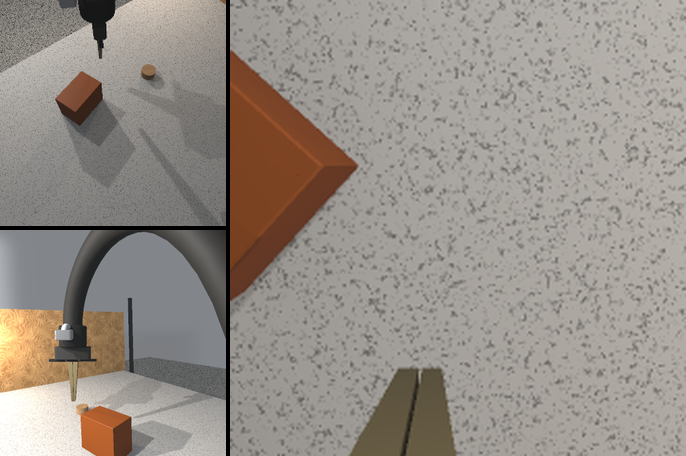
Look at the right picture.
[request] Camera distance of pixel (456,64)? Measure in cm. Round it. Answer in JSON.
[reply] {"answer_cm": 26}
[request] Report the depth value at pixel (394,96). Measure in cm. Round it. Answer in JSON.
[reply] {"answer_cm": 26}
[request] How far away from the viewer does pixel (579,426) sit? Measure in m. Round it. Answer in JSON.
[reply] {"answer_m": 0.28}
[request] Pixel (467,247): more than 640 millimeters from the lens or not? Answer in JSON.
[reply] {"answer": false}
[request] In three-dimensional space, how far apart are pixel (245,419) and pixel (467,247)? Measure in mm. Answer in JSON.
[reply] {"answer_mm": 110}
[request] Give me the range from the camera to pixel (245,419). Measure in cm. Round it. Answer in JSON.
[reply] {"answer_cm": 27}
